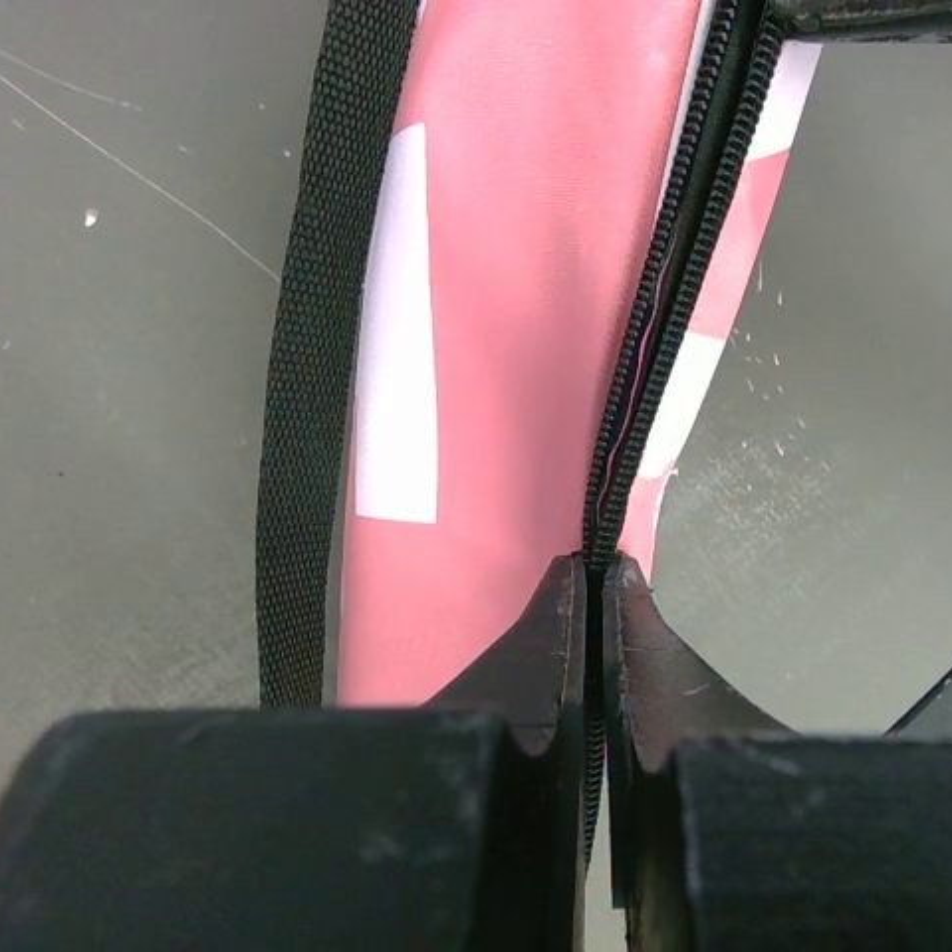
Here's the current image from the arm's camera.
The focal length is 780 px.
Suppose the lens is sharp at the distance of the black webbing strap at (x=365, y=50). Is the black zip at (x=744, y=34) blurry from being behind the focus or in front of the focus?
in front of the focus
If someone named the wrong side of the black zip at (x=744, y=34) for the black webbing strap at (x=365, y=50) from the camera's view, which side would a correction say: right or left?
left
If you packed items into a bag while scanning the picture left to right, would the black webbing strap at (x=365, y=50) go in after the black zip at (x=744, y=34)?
no
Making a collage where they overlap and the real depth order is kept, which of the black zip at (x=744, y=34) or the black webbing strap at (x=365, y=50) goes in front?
the black zip
